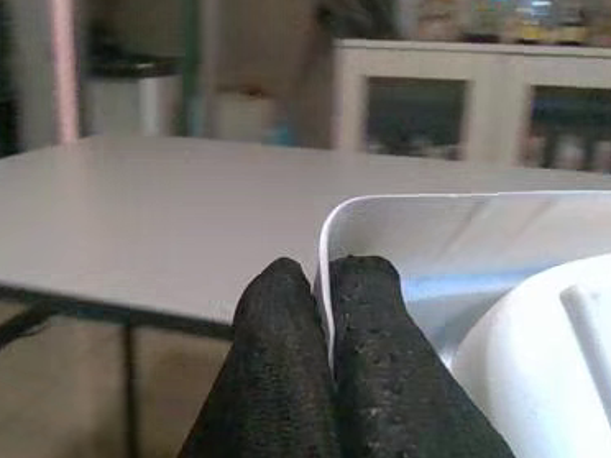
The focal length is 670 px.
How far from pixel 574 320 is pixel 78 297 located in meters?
0.447

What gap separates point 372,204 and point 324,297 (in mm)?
26

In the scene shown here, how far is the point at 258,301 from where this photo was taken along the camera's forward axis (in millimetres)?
84

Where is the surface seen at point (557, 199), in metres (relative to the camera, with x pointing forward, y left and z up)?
(0.120, -0.044, 0.005)

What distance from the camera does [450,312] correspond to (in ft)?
0.391

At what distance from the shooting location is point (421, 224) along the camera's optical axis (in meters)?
0.113

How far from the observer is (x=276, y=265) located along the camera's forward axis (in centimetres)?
9.5

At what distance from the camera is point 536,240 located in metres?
0.121

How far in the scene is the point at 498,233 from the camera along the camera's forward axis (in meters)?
0.120

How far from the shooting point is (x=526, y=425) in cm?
9.0

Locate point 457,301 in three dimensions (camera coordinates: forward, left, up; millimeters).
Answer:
(120, -27, -13)

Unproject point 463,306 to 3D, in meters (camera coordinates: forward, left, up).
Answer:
(0.120, -0.028, -0.014)

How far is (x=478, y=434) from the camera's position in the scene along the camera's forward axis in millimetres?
63

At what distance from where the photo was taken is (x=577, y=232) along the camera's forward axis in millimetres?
122
